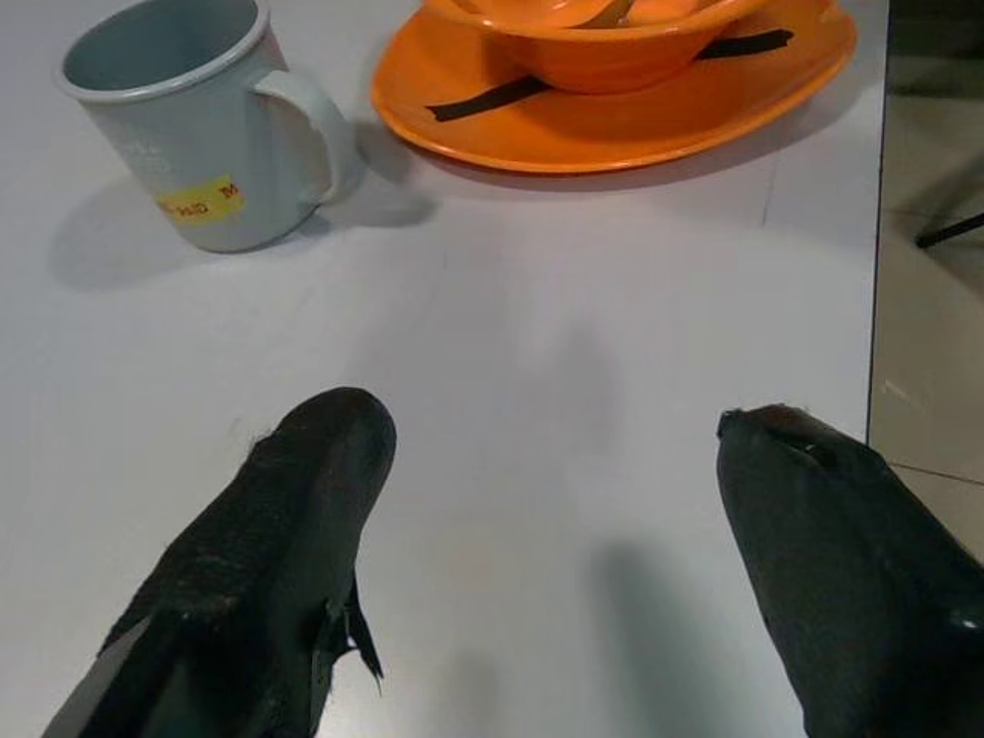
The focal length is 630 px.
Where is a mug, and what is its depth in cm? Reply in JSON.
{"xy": [186, 83], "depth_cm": 21.1}
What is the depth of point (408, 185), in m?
0.288
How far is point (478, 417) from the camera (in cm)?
21.2
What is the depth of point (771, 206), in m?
0.244
